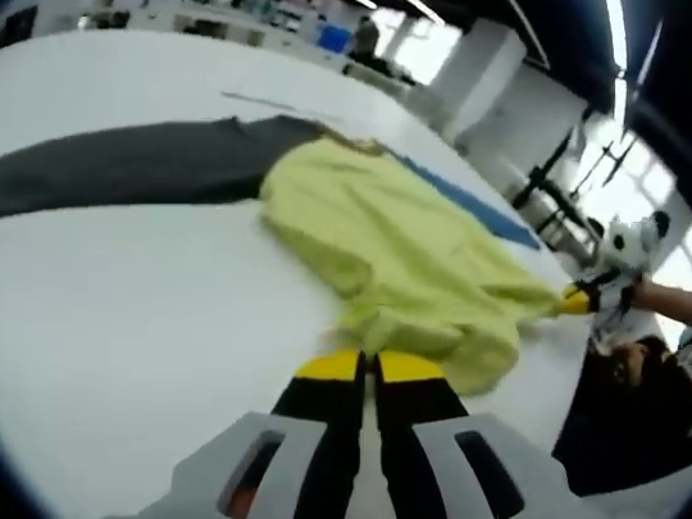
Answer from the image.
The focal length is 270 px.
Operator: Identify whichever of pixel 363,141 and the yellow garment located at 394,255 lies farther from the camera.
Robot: pixel 363,141
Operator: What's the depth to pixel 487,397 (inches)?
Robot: 6.9 in
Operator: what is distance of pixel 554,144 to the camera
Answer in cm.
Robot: 303.9 cm
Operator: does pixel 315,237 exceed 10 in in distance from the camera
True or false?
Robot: false
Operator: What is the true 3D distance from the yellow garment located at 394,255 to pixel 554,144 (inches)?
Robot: 180.9 in
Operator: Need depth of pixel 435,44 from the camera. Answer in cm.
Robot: 376.3 cm
